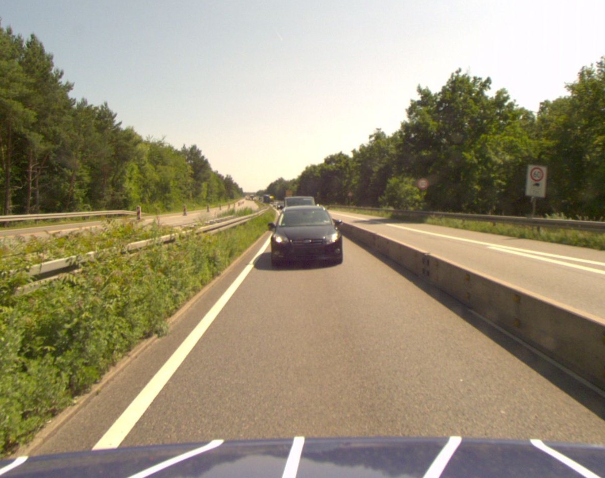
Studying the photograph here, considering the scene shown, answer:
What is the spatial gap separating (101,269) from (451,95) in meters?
35.2

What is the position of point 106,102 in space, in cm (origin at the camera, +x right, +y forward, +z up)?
(-2219, 5118, 1546)

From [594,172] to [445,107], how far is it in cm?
1199

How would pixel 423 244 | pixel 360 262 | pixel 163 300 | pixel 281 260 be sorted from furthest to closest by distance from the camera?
pixel 423 244 → pixel 360 262 → pixel 281 260 → pixel 163 300

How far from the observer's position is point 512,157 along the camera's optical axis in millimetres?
32651

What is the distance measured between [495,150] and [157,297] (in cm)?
3223

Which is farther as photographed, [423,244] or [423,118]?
[423,118]

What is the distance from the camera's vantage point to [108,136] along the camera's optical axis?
44.2 m

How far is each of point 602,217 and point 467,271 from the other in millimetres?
23928

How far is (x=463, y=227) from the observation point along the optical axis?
24046mm

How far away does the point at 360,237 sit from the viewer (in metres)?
17.9

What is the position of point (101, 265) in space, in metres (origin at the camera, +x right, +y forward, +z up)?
(-2.70, 6.22, -0.35)

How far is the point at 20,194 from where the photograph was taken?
4142cm

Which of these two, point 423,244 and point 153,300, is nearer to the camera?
point 153,300

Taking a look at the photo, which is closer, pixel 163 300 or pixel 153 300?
pixel 153 300

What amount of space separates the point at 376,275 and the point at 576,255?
21.0 ft

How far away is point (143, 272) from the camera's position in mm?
6040

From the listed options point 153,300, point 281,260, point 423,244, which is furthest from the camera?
point 423,244

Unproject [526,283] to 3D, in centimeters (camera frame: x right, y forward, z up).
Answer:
(435, 911, -84)

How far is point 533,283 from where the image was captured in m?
9.08

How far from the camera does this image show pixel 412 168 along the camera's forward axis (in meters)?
40.1

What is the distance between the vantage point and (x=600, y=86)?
33.3m

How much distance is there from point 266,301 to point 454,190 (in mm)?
28586
